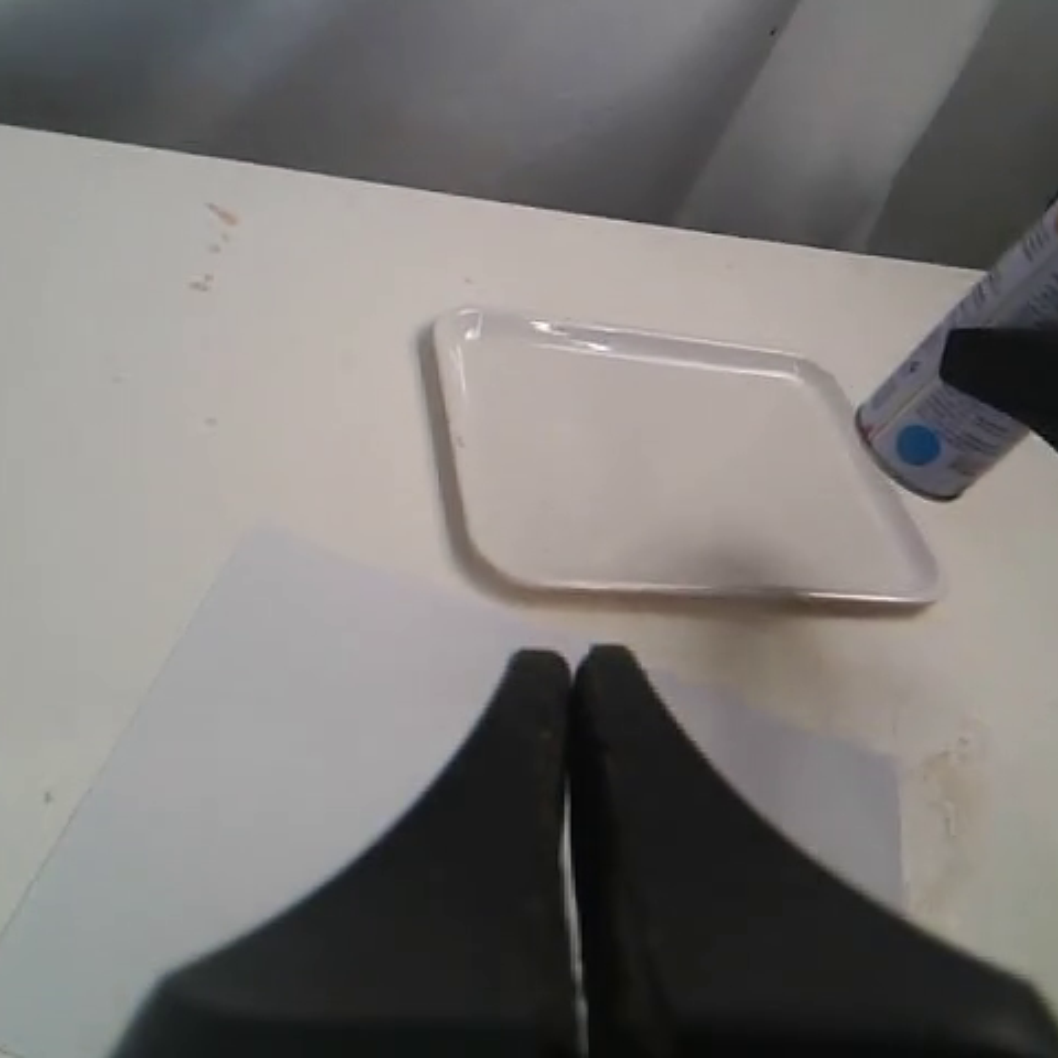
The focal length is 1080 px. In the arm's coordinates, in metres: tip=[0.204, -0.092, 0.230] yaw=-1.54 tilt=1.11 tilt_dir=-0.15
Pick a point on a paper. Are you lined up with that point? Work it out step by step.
Paper: at (322, 682)
Spot straight below the gripper: below the image
Offset right in the image ≈ -0.002 m
Offset up in the image ≈ 0.160 m
Image right, in the arm's axes = (cos(yaw), sin(yaw)) = (cos(-1.54), sin(-1.54)) = (0.031, -1.000)
Image up, in the arm's axes = (-sin(yaw), cos(yaw)) = (1.000, 0.031)
Move = offset right × image right + offset up × image up = -0.002 × (0.031, -1.000) + 0.160 × (1.000, 0.031) = (0.160, 0.007) m
New position = tip + move = (0.204, -0.092) + (0.160, 0.007) = (0.364, -0.085) m
Distance to move = √(0.160² + 0.007²) = 0.160 m
Lined up (within 0.02 m)? 0.160 ≥ 0.02, so no
